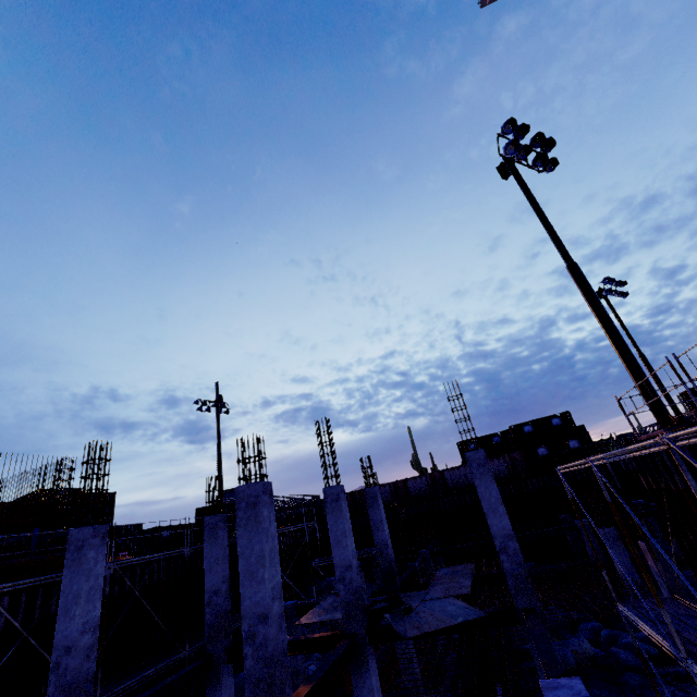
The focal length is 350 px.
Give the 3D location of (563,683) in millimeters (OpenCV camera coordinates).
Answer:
(3296, 5131, 5340)

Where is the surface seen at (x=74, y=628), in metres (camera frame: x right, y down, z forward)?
(-6.22, 6.37, 7.92)

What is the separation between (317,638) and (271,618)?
5691mm

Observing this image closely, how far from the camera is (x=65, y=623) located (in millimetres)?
8039

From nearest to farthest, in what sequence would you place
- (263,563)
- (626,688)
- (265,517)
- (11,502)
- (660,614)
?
(263,563), (265,517), (660,614), (626,688), (11,502)

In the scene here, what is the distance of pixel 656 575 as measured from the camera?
12.6m

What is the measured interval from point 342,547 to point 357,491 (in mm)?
28385

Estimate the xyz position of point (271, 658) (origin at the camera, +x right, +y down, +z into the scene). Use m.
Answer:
(-1.41, 5.69, 6.39)

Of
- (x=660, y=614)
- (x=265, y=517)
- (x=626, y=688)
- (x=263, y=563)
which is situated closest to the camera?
(x=263, y=563)

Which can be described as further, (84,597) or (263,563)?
(84,597)

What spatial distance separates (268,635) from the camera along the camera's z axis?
21.5 feet

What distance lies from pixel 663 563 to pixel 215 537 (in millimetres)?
16113

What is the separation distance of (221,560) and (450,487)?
91.3 feet

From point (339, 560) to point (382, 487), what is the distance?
27.7 meters

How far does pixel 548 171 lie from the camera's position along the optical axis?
13.7 m

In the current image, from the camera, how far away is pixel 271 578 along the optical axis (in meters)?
7.11

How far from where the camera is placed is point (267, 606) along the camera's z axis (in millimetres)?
6738

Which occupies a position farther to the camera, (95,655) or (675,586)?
(675,586)

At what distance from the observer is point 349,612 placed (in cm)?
1062

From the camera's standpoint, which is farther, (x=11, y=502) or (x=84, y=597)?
(x=11, y=502)

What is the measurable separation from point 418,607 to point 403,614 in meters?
0.73

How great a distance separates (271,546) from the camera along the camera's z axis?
24.5ft

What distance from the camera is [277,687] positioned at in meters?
6.28
